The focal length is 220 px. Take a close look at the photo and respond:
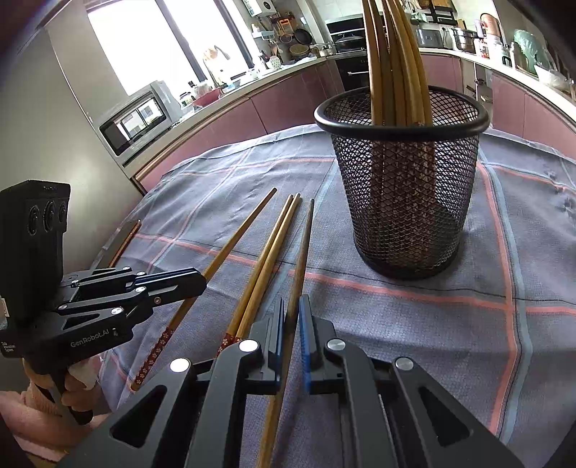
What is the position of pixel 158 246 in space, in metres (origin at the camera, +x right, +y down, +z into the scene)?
(-0.175, -0.003, 0.257)

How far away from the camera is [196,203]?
28.8cm

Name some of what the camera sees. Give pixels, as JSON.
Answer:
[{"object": "mesh basket", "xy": [406, 201]}]

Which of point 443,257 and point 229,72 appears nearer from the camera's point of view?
point 443,257

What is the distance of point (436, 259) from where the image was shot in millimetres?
110

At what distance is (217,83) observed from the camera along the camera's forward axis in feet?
4.085

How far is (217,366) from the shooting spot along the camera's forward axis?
66 mm

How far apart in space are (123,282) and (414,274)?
20.6 centimetres

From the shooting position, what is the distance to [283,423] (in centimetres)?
9.2

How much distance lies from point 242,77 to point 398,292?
2.119 metres

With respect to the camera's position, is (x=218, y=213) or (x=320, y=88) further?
(x=320, y=88)

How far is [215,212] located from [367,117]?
0.654 ft

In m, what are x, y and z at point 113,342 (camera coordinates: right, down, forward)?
(-0.094, 0.050, 0.082)

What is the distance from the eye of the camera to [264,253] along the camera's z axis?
174mm

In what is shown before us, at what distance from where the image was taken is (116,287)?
13.1cm

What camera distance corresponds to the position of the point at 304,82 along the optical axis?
1.367 m

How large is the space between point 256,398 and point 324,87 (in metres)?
2.267

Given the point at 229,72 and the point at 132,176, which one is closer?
the point at 132,176
